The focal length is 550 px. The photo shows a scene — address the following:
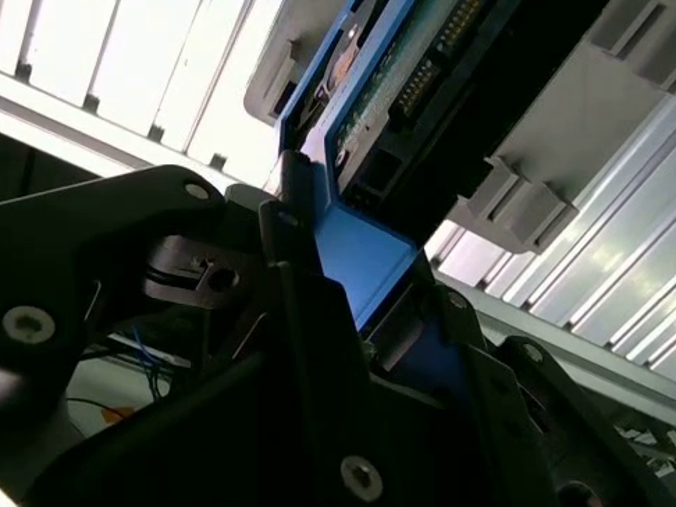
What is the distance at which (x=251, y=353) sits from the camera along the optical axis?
0.086 m

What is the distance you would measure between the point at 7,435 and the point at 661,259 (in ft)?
1.364

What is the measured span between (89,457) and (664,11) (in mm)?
321

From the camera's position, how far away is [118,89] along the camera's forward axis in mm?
307

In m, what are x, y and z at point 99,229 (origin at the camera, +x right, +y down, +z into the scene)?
(-0.039, -0.004, 0.088)

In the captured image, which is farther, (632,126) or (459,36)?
(632,126)

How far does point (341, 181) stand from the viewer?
5.22 inches

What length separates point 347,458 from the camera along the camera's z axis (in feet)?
0.218

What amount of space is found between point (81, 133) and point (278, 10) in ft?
0.455

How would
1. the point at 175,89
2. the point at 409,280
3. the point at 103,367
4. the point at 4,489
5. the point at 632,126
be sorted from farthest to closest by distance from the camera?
the point at 103,367 > the point at 632,126 > the point at 175,89 > the point at 409,280 > the point at 4,489

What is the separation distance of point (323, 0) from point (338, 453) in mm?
265

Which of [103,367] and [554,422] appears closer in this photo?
[554,422]

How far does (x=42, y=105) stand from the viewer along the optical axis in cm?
30.8

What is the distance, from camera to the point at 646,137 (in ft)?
1.117

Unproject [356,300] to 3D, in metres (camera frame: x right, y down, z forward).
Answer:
(0.004, 0.012, 0.137)

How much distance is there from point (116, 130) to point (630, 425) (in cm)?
177.3

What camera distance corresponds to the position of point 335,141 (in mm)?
155

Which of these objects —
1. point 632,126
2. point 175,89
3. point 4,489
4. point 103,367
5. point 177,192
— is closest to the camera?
point 4,489

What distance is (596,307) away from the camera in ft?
1.335

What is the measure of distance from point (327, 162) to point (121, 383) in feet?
4.419

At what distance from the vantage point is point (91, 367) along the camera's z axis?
1.301m

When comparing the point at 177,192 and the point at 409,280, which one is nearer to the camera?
the point at 177,192

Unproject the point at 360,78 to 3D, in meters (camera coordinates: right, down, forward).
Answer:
(0.006, -0.048, 0.152)
